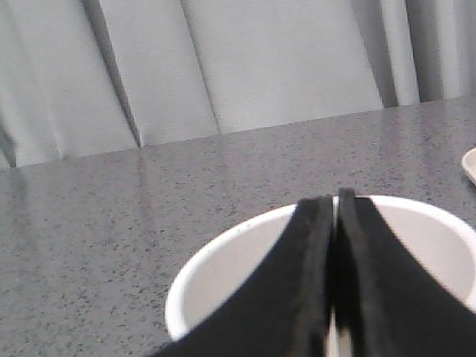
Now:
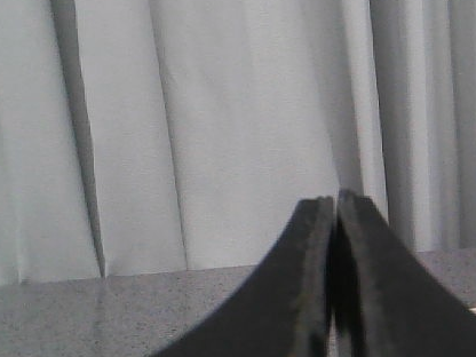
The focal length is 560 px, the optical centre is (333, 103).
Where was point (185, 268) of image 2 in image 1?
[218, 132]
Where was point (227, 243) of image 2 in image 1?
[255, 105]
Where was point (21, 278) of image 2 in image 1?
[61, 154]
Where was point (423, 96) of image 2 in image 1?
out of view
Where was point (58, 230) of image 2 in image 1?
[88, 106]
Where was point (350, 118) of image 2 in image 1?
out of view
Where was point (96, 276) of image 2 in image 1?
[133, 146]
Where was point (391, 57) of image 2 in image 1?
out of view
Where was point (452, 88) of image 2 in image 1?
out of view
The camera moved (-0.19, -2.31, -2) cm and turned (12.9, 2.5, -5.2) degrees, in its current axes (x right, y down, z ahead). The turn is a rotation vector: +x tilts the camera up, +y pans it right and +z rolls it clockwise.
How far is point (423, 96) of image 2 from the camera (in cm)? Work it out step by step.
Match in image 1: out of view, so can't triangulate
Depth by eye ≈ 65.4 cm
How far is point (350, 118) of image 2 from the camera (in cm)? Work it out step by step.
Match in image 1: out of view, so can't triangulate
Depth by eye ≈ 65.5 cm
